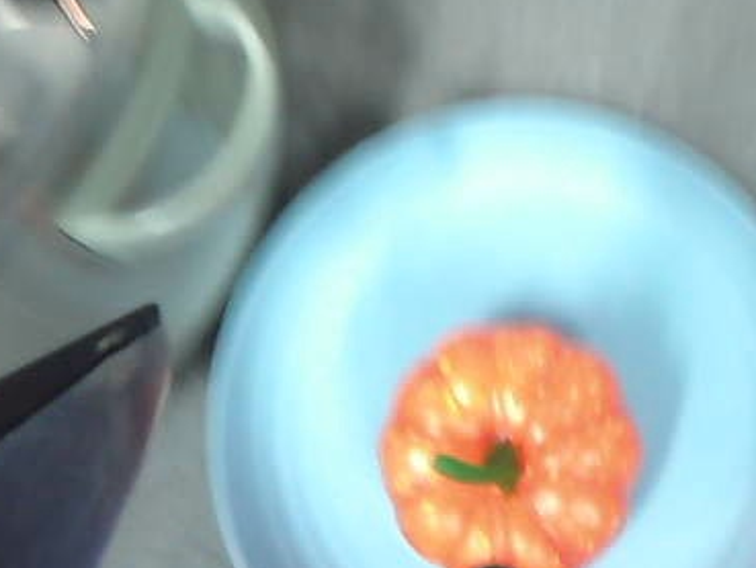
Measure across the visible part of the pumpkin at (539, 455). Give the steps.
Actual size: about 7.2 cm
Edge pixels: (384, 435), (638, 468)
Apparent size = sqrt((638 - 384)^2 + (468 - 435)^2) = 256 px
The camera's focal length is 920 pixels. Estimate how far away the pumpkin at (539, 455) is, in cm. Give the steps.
Depth = focal length * actual size / apparent size = 920 * 7.2 / 256 = 25.9 cm
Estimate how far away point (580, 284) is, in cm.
32.5
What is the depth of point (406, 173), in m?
0.331
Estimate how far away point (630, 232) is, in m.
0.328
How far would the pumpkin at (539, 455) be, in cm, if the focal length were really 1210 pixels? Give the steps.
Depth = focal length * actual size / apparent size = 1210 * 7.2 / 256 = 34.0 cm
